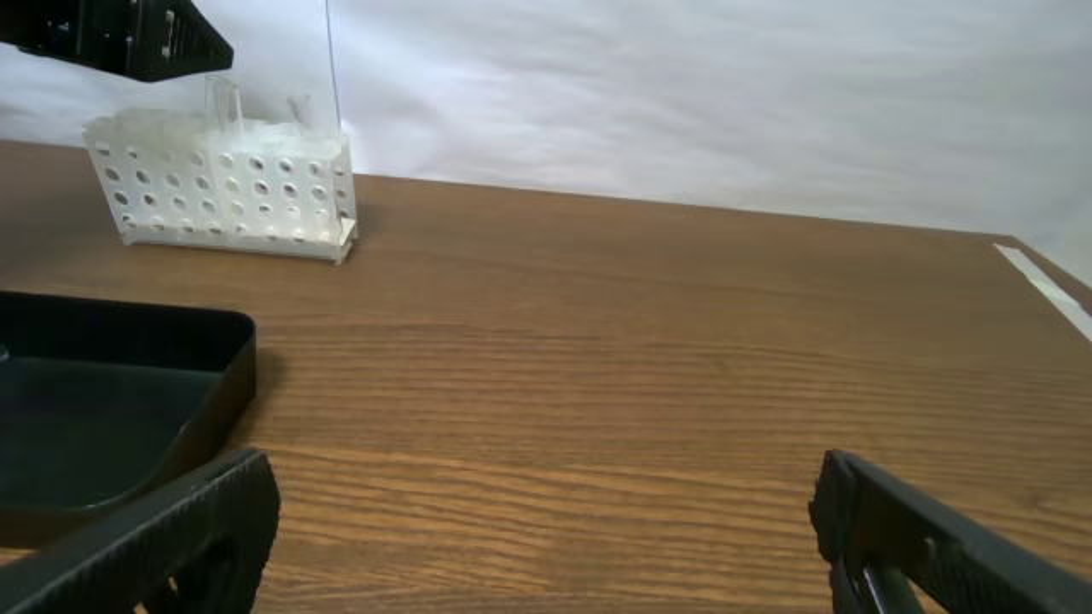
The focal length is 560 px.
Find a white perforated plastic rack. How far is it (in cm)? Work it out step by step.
Location: (226, 181)
Edges: (215, 247), (229, 82)
Apparent span = sqrt((229 - 215)**2 + (247 - 82)**2) = 166 px
Physical span ~ 13.0 cm
Depth = focal length * physical span / apparent span = 560 * 13.0 / 166 = 43.9 cm
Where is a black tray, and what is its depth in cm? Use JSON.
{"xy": [127, 374], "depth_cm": 33.3}
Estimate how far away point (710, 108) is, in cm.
57.4
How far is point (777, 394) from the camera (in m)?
0.380
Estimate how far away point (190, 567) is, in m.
0.079
